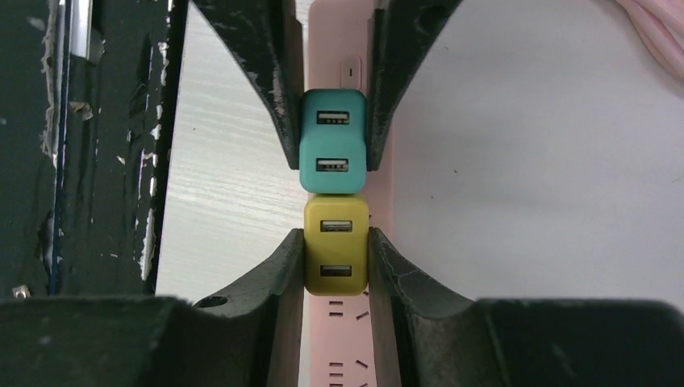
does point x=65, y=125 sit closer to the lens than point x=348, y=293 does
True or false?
False.
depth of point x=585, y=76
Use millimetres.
197
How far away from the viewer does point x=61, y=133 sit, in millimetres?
213
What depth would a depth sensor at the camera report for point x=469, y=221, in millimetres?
211
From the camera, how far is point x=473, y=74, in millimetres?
200
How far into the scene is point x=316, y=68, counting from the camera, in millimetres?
173
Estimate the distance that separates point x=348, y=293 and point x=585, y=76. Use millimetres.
183
